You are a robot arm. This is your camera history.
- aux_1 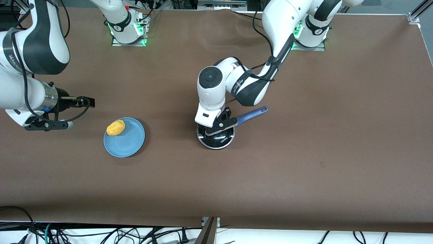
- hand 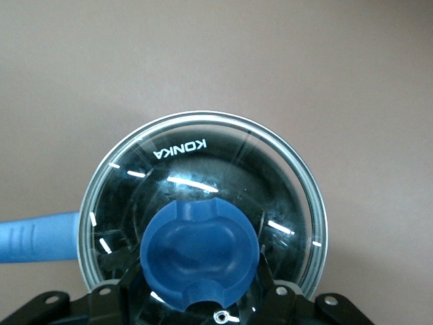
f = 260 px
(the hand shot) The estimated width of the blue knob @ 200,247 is 63 millimetres.
